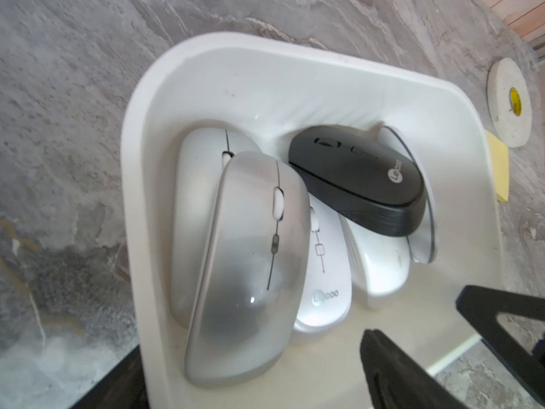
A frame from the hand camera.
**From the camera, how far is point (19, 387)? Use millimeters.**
Along the camera's viewing axis, point (19, 387) is 99 mm out.

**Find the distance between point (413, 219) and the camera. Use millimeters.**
The estimated depth of point (413, 219) from the camera is 134 mm.

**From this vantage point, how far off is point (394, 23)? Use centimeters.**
In camera coordinates, point (394, 23) has a depth of 25.0 cm.

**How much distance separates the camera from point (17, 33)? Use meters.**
Along the camera's viewing axis, point (17, 33) is 0.110 m out.

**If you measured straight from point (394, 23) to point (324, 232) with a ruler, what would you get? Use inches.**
As the crow flies, point (394, 23) to point (324, 232) is 9.7 in.

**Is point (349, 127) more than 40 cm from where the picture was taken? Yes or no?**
no

